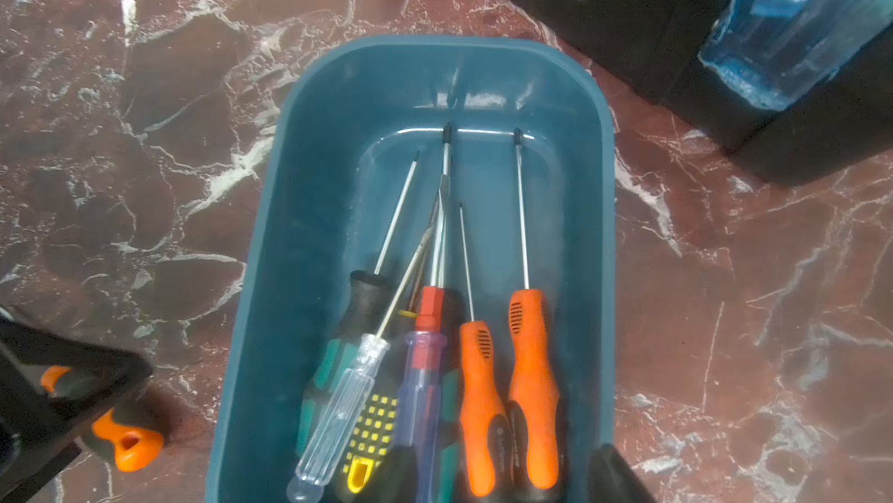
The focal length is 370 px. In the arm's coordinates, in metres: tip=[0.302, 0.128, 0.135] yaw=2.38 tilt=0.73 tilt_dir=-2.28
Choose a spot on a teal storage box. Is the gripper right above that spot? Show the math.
Teal storage box: pixel (372, 102)
Going straight down, the gripper lands at: (512, 413)
Error right in the image ≈ -0.082 m
Error up in the image ≈ 0.162 m
Image right, in the arm's axes = (cos(yaw), sin(yaw)) = (cos(2.38), sin(2.38)) = (-0.724, 0.690)
Image up, in the arm's axes = (-sin(yaw), cos(yaw)) = (-0.690, -0.724)
Move = error right · image right + error up · image up = -0.082 · (-0.724, 0.690) + 0.162 · (-0.690, -0.724) = (-0.052, -0.174) m
New position = tip + move = (0.302, 0.128) + (-0.052, -0.174) = (0.250, -0.046) m
Distance to move = √((-0.052)² + (-0.174)²) = 0.182 m
Lined up (within 0.02 m)? 0.182 ≥ 0.02, so no
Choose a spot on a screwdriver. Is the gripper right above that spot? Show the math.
Screwdriver: pixel (535, 412)
Going straight down, the gripper lands at: (512, 413)
Error right in the image ≈ 0.012 m
Error up in the image ≈ 0.002 m
Image right, in the arm's axes = (cos(yaw), sin(yaw)) = (cos(2.38), sin(2.38)) = (-0.724, 0.690)
Image up, in the arm's axes = (-sin(yaw), cos(yaw)) = (-0.690, -0.724)
Move = error right · image right + error up · image up = 0.012 · (-0.724, 0.690) + 0.002 · (-0.690, -0.724) = (-0.010, 0.007) m
New position = tip + move = (0.302, 0.128) + (-0.010, 0.007) = (0.292, 0.135) m
Distance to move = √((-0.010)² + 0.007²) = 0.012 m
Lined up (within 0.02 m)? 0.012 < 0.02, so yes
